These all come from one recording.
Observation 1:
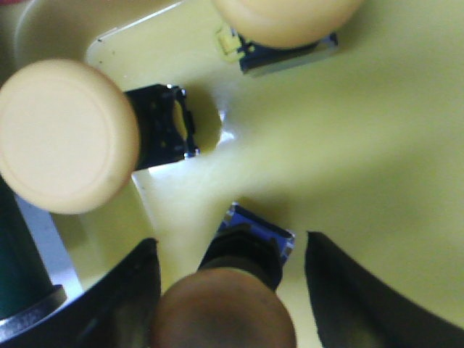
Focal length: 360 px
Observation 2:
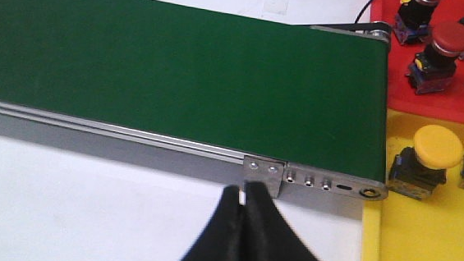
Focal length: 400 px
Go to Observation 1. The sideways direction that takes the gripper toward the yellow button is left.
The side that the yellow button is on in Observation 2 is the right.
